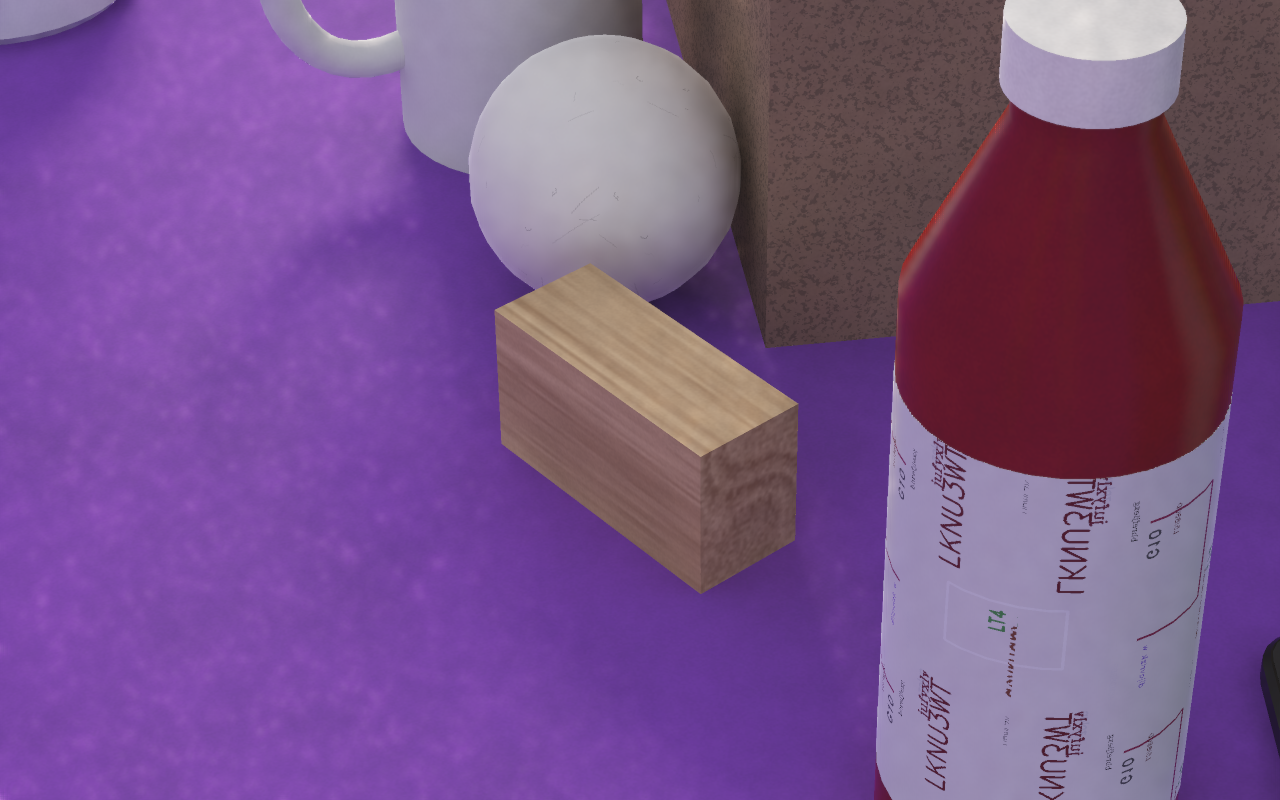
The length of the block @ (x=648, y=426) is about 8.4 cm.
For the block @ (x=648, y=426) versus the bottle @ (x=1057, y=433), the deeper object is the block.
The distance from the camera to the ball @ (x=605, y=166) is 70.4 cm.
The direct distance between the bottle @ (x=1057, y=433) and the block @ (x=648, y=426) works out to 15.5 cm.
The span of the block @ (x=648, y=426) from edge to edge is 4.8 cm.
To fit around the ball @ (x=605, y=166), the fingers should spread 6.5 cm.
